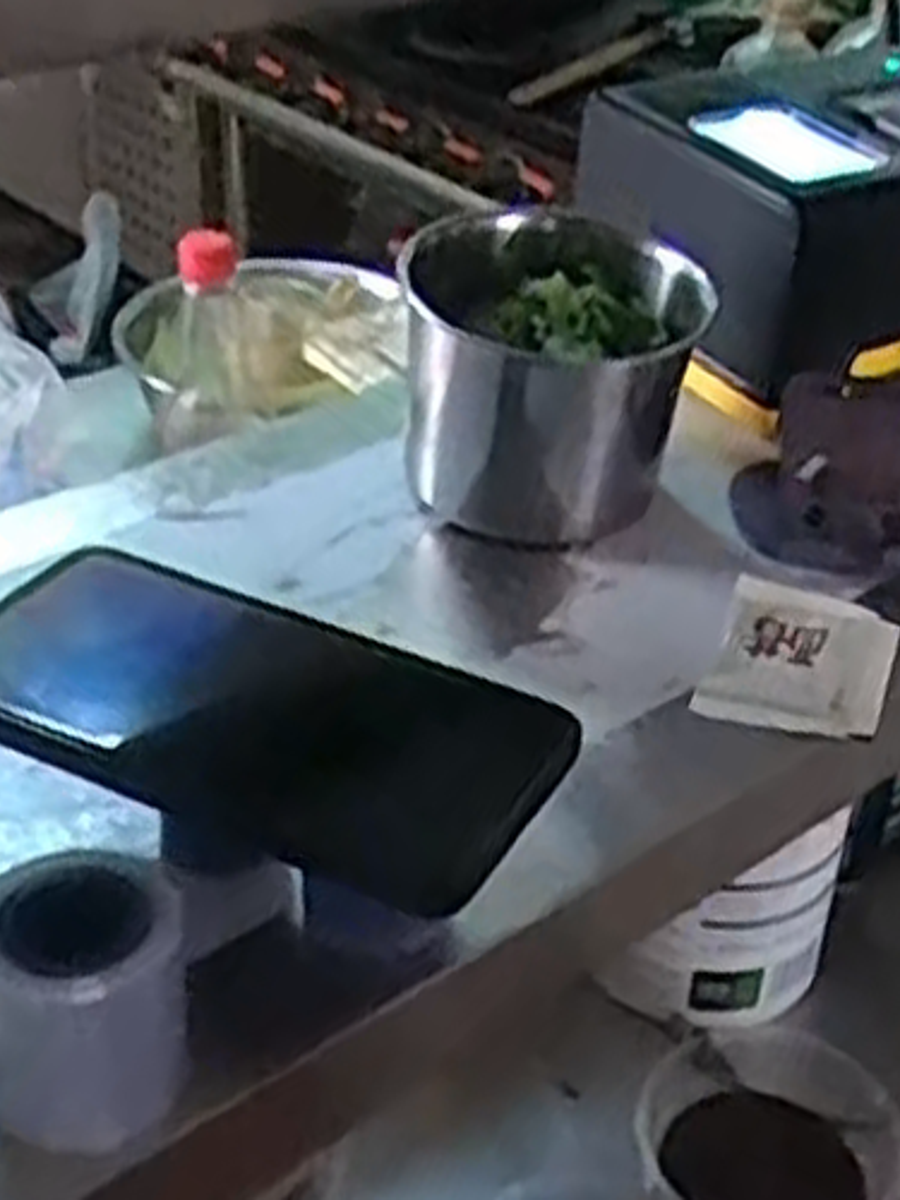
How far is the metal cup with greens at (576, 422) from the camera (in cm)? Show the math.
Edge pixels: (552, 209), (552, 547)
Real span ~ 12.9 cm
Span in pixels = 547 - 209 = 338 px
Focal length ~ 1690 px
Distance from the camera = focal length * real span / span in pixels = 1690 * 12.9 / 338 = 64.5 cm
